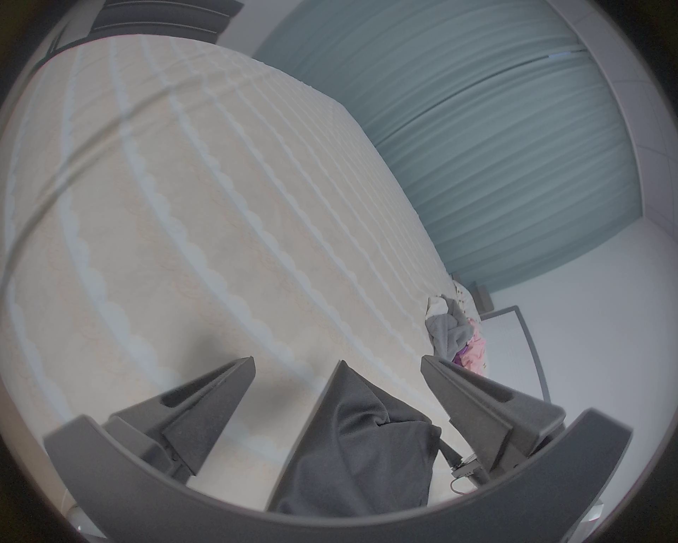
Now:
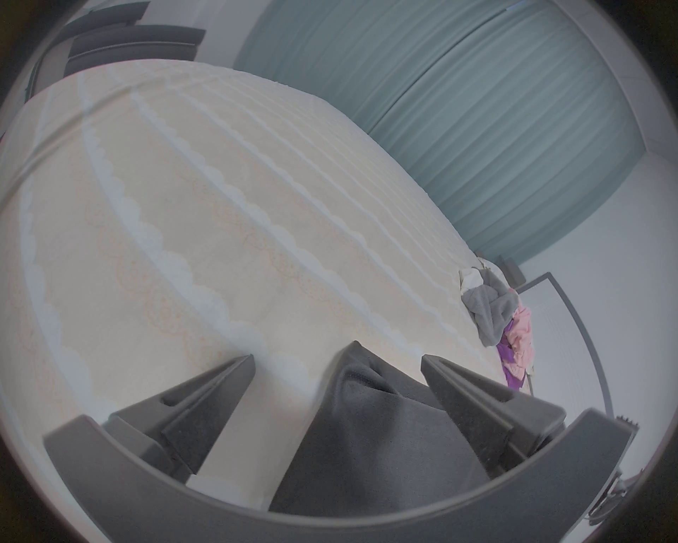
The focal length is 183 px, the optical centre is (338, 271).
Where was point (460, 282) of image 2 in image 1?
[427, 309]
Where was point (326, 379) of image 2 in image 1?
[322, 377]
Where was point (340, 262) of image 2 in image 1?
[338, 298]
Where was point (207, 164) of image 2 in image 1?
[249, 209]
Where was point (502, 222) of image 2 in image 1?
[483, 252]
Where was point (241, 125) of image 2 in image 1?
[272, 156]
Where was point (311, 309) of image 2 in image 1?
[317, 333]
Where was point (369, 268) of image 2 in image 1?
[356, 302]
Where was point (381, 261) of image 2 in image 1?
[365, 295]
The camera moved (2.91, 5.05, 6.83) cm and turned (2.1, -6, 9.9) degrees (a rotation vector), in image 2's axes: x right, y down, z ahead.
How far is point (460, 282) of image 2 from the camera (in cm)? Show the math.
Match in image 1: (427, 309)
Lens distortion: too large to triangulate
Estimated depth ≈ 40.9 cm
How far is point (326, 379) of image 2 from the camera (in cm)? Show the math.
Match in image 1: (322, 377)
Lens distortion: too large to triangulate
Estimated depth ≈ 10.6 cm
